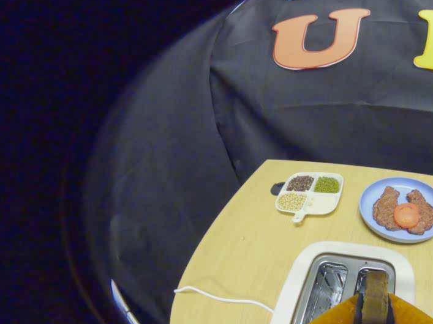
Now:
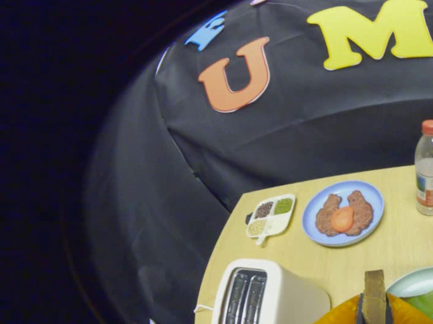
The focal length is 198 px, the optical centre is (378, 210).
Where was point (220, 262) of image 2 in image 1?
[228, 233]
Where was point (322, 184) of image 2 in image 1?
[376, 174]
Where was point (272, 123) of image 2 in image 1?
[335, 96]
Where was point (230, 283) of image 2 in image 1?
[307, 276]
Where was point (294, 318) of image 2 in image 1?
hidden
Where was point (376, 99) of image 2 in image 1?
out of view
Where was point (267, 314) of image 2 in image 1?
hidden
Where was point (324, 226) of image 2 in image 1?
[385, 218]
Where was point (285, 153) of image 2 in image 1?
[334, 130]
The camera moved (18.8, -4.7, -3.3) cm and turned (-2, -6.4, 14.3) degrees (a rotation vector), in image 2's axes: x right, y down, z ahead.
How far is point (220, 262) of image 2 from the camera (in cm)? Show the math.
Match in image 1: (228, 233)
Lens distortion: too large to triangulate
Depth by eye ≈ 43.0 cm
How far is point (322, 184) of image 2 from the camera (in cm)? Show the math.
Match in image 1: (376, 174)
Lens distortion: too large to triangulate
Depth by eye ≈ 58.7 cm
